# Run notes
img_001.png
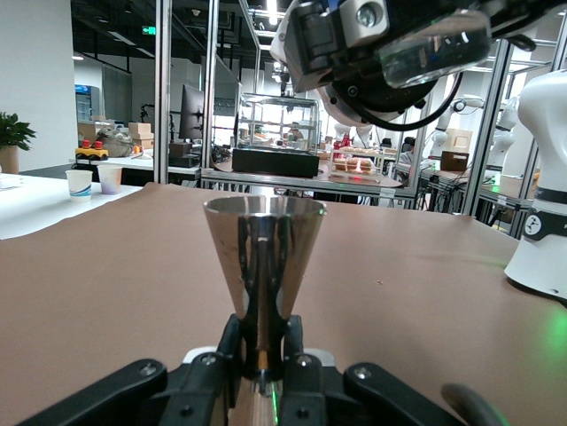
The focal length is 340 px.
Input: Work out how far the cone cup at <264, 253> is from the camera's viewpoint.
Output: roughly 117 mm
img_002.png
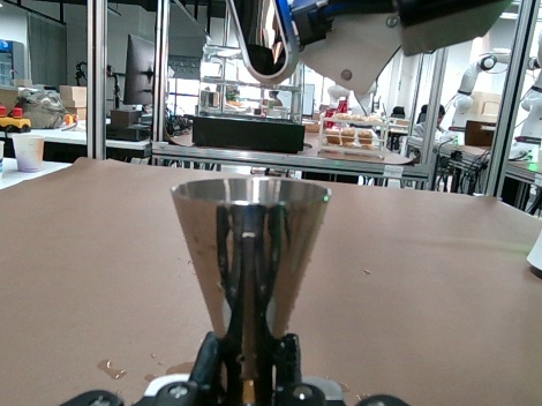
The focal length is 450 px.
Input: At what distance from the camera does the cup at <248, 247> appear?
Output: roughly 106 mm
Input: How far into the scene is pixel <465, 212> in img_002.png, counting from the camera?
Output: roughly 1051 mm
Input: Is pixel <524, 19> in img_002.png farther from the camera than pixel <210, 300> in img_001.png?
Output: yes
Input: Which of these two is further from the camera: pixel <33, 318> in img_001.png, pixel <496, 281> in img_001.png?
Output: pixel <496, 281> in img_001.png
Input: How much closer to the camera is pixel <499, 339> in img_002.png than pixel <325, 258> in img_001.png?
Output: 240 mm
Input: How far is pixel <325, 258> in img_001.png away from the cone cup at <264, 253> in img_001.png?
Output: roughly 591 mm
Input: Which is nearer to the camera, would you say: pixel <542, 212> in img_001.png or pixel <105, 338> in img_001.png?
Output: pixel <105, 338> in img_001.png
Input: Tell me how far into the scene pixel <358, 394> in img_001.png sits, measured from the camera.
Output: roughly 104 mm
